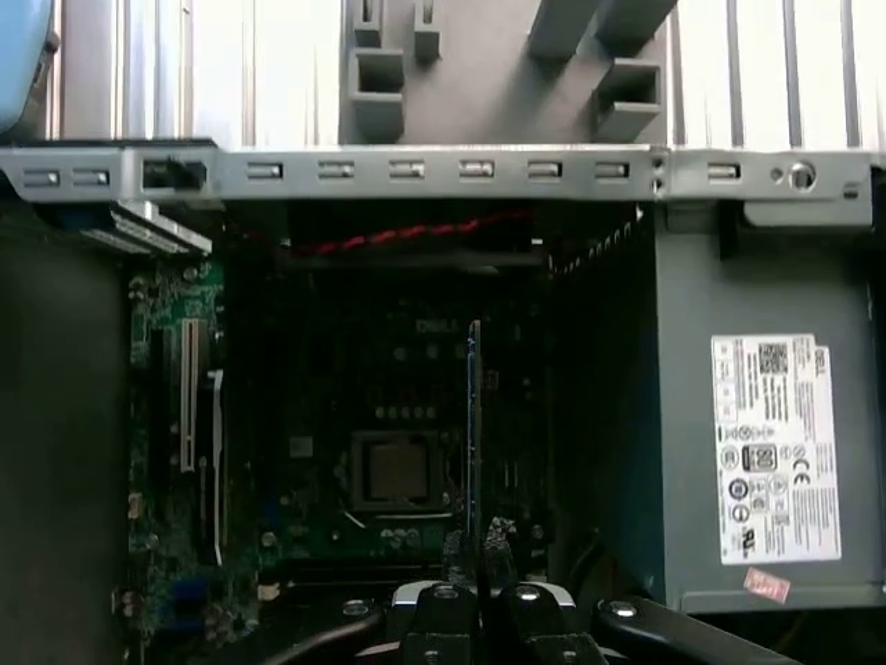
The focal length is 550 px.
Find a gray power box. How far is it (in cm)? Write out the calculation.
Pixel: (748, 417)
Endpoints: (715, 215), (726, 611)
Span in pixels = √((726 - 715)² + (611 - 215)²) = 396 px
Physical span ≈ 13.5 cm
Distance = focal length · physical span / span in pixels = 550 · 13.5 / 396 = 18.8 cm
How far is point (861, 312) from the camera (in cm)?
19.0
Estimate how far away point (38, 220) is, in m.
0.241
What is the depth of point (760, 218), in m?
0.179
